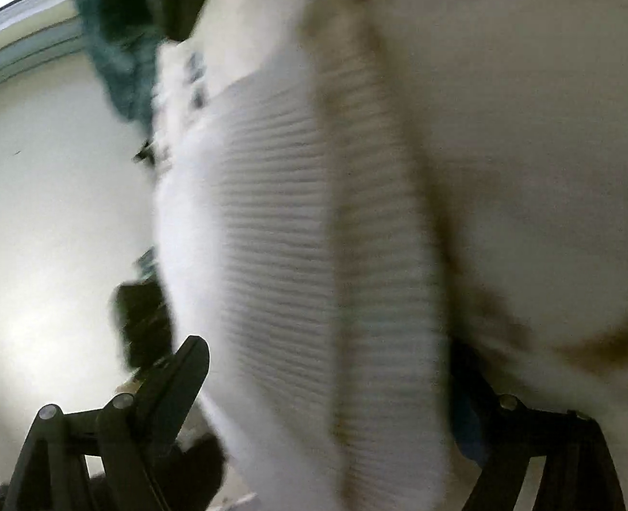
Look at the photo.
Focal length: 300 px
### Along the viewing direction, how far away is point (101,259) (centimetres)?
It's about 158.0 centimetres away.

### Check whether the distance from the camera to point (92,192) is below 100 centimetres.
Nope

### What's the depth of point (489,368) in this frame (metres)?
The camera is 0.078 metres from point (489,368).

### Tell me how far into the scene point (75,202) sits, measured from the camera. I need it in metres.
About 1.421 metres.

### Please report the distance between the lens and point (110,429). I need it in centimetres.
5.4 centimetres from the camera.

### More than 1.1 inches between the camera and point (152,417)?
Yep

